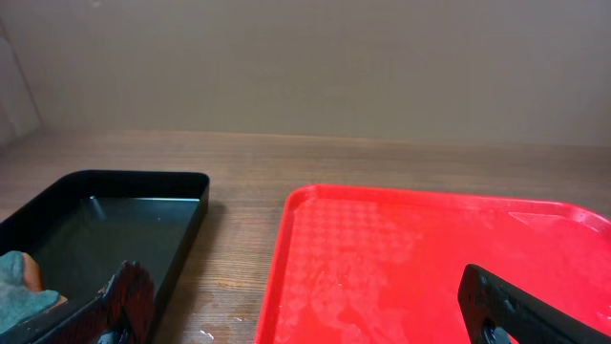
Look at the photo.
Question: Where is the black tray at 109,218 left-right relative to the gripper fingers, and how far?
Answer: 23.7 centimetres to the left

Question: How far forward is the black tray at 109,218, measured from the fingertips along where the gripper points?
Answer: approximately 23.8 centimetres

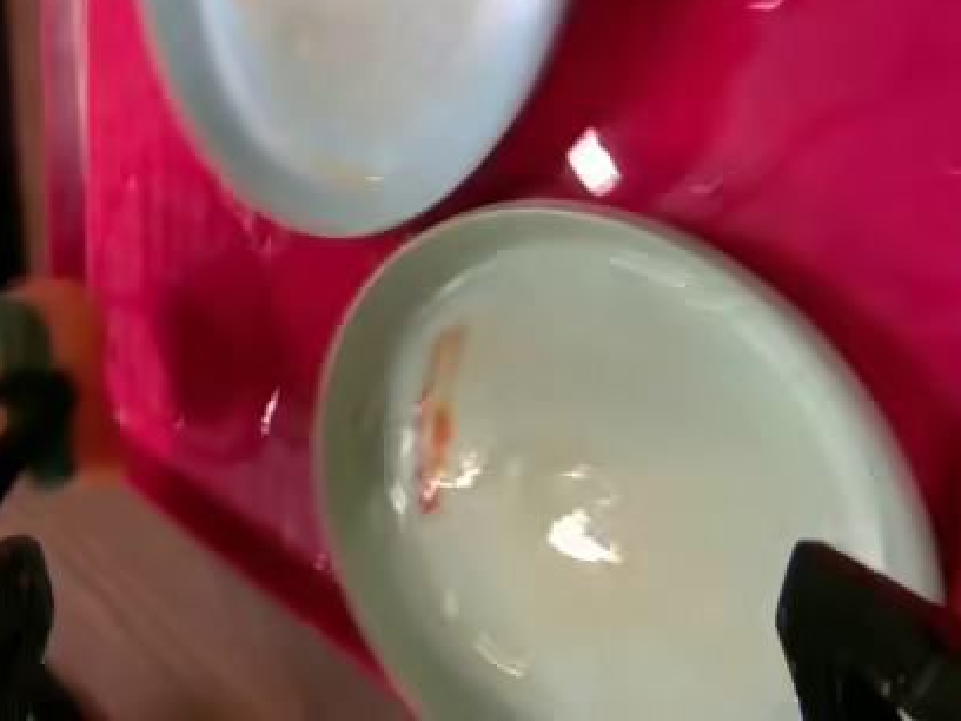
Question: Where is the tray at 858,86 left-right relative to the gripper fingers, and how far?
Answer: 9.6 centimetres to the right

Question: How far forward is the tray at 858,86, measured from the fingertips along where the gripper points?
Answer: approximately 9.7 centimetres

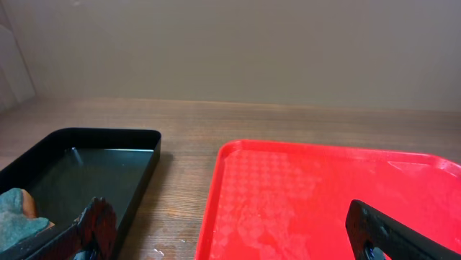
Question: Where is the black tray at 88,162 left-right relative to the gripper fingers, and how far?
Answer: 23.0 centimetres to the left

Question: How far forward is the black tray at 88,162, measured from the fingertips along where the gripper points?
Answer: approximately 24.5 centimetres

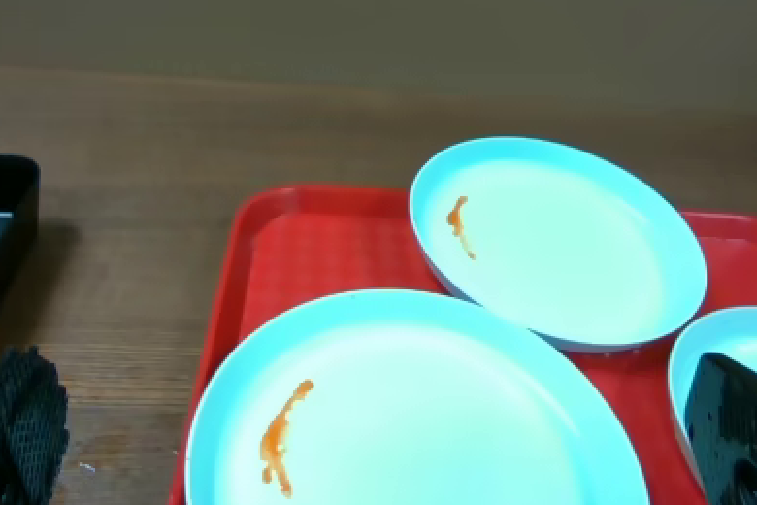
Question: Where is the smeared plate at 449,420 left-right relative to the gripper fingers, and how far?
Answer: 3.4 centimetres to the right

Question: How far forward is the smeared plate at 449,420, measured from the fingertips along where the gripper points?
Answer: approximately 13.9 centimetres

